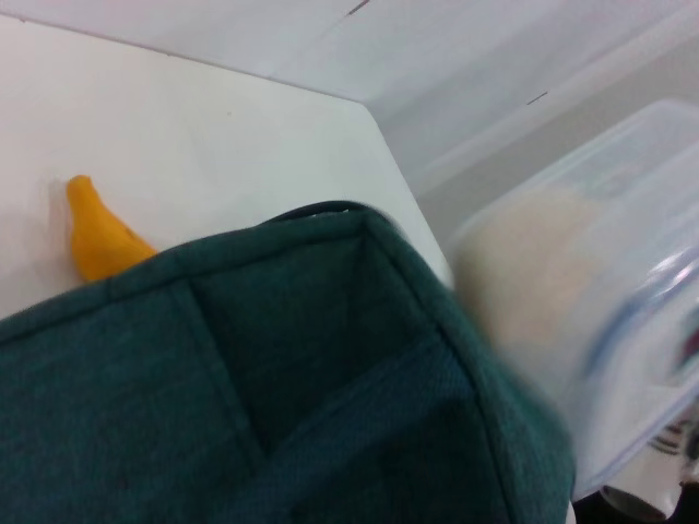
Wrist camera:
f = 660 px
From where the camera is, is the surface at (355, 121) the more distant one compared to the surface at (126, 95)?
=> yes
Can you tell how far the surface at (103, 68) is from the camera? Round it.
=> about 46 centimeters
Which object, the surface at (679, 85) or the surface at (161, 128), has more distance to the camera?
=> the surface at (679, 85)
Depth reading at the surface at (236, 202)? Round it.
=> about 53 centimeters
